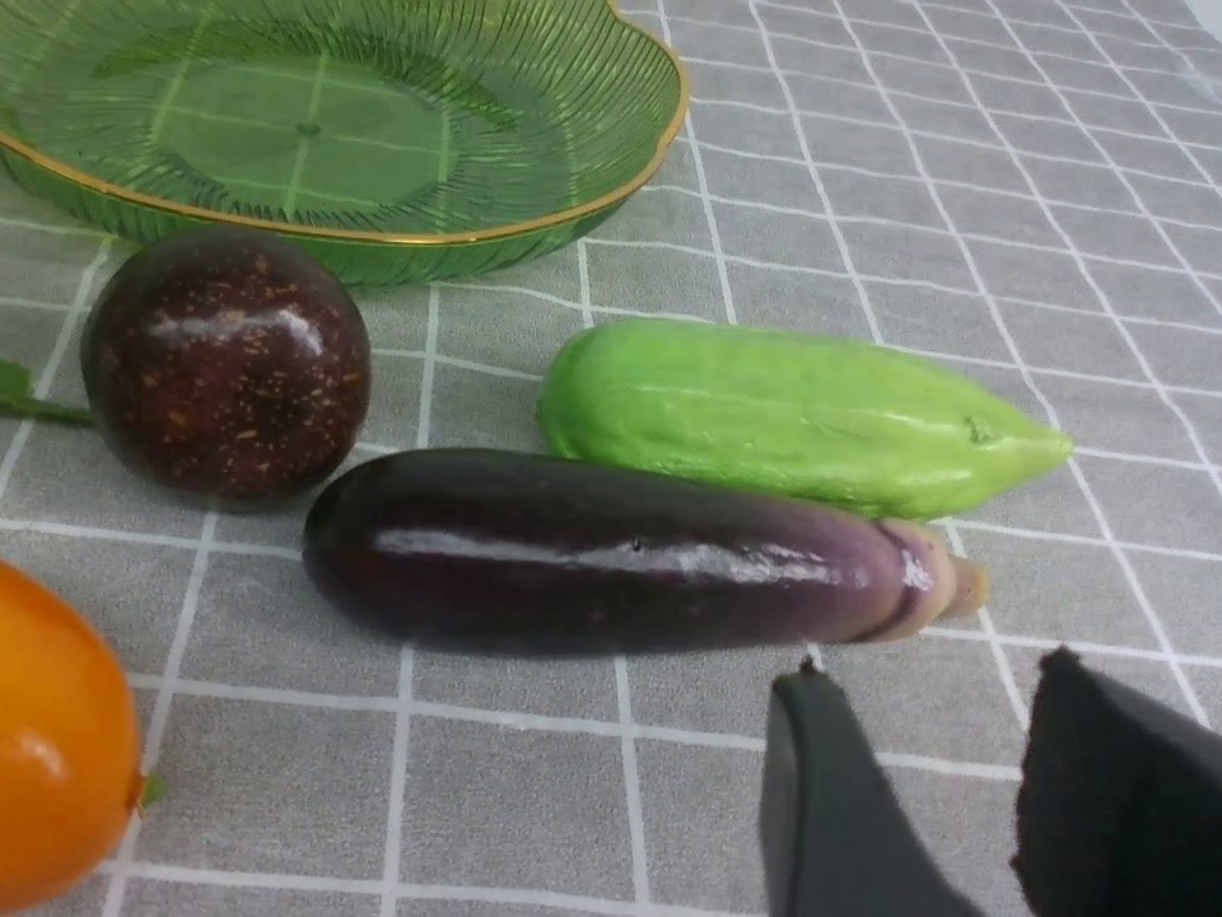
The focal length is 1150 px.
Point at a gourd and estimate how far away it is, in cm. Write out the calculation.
Location: (782, 414)
Endpoints: (550, 367), (1057, 466)
Span in pixels = √((1057 − 550)² + (466 − 367)²) = 517 px
Physical span ≈ 13.2 cm
Depth = focal length × physical span ÷ span in pixels = 1150 × 13.2 ÷ 517 = 29.4 cm
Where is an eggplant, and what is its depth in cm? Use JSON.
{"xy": [591, 554], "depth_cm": 24.0}
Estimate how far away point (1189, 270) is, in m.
0.438
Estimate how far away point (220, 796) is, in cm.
22.3
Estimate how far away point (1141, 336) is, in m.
0.399
